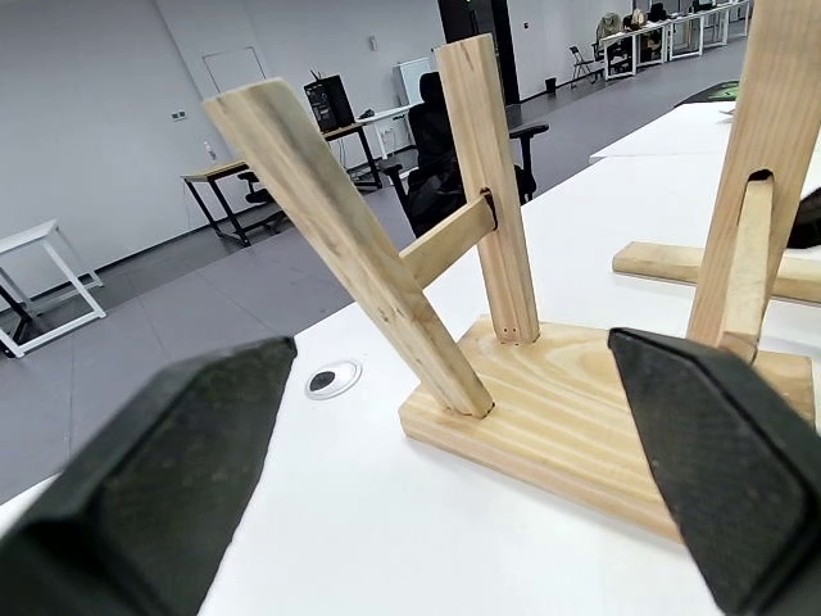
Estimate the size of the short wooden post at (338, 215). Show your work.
Real size: about 21.5 cm
Edge pixels: (240, 90), (490, 407)
Size in pixels = sqrt((490 - 240)^2 + (407 - 90)^2) = 404 px
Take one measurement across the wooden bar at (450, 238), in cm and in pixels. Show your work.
Real size: about 2.4 cm
Edge pixels: (439, 224), (462, 254)
Size in pixels = sqrt((462 - 439)^2 + (254 - 224)^2) = 38 px
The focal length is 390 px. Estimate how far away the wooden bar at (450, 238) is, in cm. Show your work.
Distance = focal length * real size / size in pixels = 390 * 2.4 / 38 = 24.6 cm
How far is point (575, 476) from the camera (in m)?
0.21
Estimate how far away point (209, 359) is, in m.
0.07
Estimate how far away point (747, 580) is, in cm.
5.5
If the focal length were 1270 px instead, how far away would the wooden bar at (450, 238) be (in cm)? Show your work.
Distance = focal length * real size / size in pixels = 1270 * 2.4 / 38 = 80.2 cm
